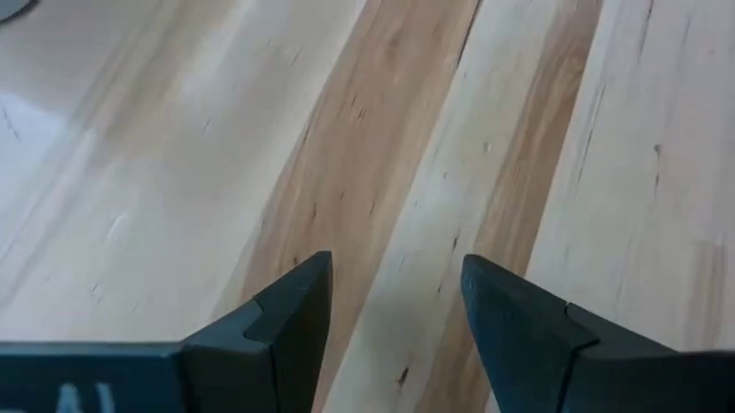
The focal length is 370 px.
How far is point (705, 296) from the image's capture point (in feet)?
0.376

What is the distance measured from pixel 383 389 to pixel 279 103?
0.346ft

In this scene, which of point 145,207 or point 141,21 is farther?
point 141,21

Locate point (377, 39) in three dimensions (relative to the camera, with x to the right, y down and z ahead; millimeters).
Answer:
(3, -67, 146)

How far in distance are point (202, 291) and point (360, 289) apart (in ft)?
0.171

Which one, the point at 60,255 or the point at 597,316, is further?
the point at 60,255

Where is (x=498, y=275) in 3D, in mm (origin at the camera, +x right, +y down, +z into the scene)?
(31, 16, 88)

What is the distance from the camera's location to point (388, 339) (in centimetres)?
11.6

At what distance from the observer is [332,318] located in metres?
0.118

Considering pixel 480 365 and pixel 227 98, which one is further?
pixel 227 98

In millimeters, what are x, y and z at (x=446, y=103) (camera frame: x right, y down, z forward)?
(28, -39, 137)

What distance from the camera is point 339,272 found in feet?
0.400

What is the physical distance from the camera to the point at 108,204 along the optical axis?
0.132m

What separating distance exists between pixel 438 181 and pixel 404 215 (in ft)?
0.055

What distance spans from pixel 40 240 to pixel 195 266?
58 mm

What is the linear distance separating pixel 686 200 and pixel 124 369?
0.157 metres

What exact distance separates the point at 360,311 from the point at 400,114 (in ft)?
0.234

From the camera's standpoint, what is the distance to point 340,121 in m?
0.137

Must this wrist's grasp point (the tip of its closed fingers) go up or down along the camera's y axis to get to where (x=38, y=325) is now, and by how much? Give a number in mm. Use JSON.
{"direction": "down", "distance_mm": 19}

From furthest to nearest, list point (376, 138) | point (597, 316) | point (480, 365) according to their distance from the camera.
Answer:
point (376, 138) → point (480, 365) → point (597, 316)

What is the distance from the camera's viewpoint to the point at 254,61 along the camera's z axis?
146mm

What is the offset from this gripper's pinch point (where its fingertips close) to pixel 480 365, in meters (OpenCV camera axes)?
(0.023, 0.028, 0.003)

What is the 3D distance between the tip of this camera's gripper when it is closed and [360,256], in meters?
0.019

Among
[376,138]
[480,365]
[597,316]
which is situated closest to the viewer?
[597,316]

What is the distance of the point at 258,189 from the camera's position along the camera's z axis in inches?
5.16

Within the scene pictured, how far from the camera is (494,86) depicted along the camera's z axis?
0.452 ft

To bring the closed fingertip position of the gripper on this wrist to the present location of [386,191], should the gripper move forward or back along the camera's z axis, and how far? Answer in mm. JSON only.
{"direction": "forward", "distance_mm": 19}
